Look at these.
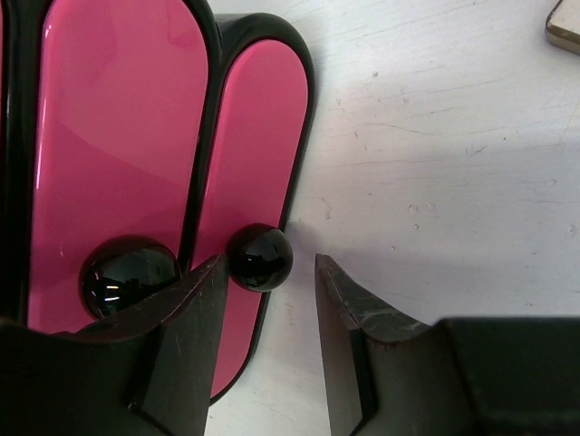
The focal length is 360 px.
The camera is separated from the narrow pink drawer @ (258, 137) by 154mm.
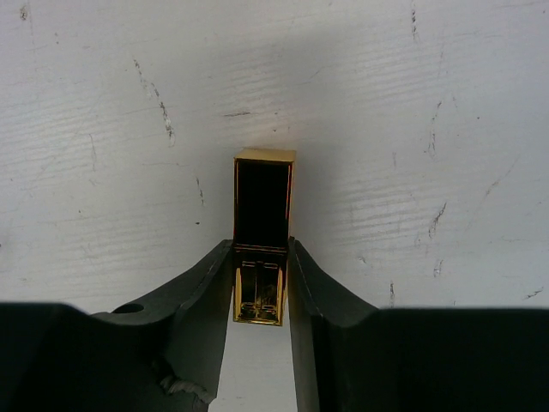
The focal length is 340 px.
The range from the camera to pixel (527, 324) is 33mm.
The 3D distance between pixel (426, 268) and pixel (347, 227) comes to 42mm.
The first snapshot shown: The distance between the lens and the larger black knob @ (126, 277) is 109mm.
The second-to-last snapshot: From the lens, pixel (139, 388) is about 66mm away.
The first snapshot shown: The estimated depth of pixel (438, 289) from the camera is 143mm.
